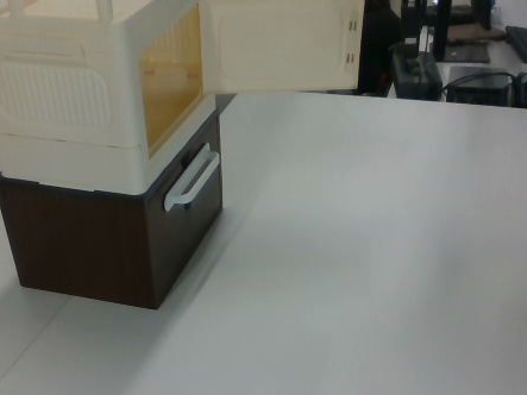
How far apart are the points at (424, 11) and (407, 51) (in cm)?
6.3
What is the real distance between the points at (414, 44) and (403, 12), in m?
0.073
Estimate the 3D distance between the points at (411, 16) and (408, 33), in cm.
4.3
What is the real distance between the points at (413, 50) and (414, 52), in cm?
0.4
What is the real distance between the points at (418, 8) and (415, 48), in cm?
8.3
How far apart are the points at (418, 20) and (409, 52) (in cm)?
6.6
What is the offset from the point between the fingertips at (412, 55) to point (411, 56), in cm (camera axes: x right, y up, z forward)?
-0.5, -0.5, -1.0
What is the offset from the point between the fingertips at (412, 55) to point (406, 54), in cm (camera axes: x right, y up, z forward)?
-1.2, -0.1, -1.0
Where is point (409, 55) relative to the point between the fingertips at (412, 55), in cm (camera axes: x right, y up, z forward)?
-0.8, -0.5, -1.5
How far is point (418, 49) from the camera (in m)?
1.109
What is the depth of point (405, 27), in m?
1.068
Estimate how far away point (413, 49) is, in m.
1.104
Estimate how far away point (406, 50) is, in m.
1.115
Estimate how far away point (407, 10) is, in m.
1.034
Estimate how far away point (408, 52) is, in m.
1.109
